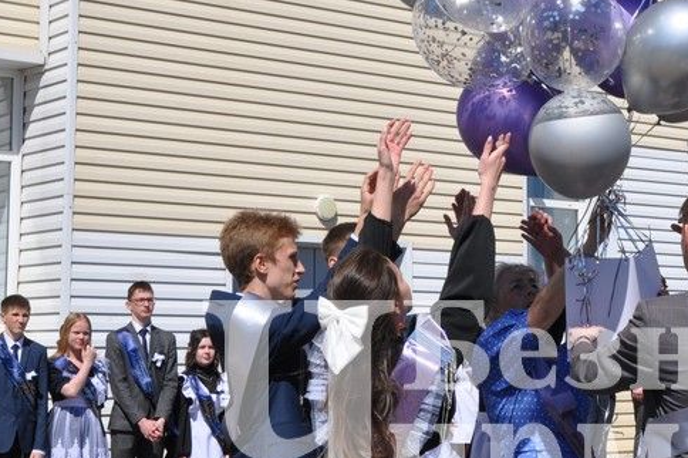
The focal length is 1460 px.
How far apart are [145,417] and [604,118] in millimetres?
5979

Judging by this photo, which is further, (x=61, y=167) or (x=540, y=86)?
(x=61, y=167)

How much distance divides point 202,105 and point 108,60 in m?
0.91

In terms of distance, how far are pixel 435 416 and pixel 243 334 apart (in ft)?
2.20

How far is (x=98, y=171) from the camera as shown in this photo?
1160 centimetres

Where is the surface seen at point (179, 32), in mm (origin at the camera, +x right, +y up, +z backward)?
(-1353, 1627, -12120)

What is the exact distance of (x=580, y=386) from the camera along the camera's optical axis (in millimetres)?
4547

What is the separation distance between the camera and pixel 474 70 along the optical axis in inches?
247

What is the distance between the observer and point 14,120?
11952 mm

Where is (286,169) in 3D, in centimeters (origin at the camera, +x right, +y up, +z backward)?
(-50, 51, -1266)

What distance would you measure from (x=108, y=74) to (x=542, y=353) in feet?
24.5

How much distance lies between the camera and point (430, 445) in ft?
15.5

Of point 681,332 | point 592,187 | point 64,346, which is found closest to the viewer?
point 681,332

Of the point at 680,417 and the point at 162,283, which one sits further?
the point at 162,283

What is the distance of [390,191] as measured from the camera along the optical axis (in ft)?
16.0

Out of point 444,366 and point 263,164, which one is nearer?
point 444,366

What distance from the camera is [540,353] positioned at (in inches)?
192

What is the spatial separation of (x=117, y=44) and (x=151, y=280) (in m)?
1.90

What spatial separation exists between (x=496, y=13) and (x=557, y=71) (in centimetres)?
35

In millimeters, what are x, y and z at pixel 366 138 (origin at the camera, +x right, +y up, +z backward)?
(199, 815, -13175)

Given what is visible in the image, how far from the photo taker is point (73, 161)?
37.5 feet

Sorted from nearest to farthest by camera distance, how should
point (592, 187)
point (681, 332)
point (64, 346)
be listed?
1. point (681, 332)
2. point (592, 187)
3. point (64, 346)

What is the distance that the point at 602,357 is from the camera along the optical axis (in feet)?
14.6
